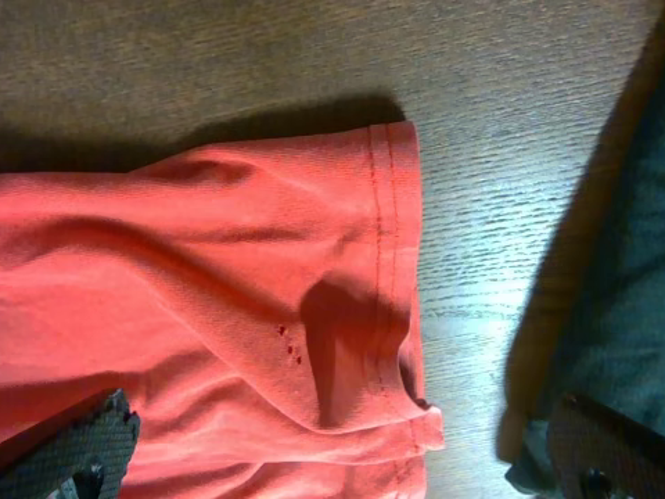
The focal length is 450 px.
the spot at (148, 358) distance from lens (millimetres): 192
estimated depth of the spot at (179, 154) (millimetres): 152
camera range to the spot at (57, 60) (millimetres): 140
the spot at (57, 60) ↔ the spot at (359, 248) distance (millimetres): 115
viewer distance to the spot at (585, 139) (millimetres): 157
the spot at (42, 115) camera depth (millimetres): 149
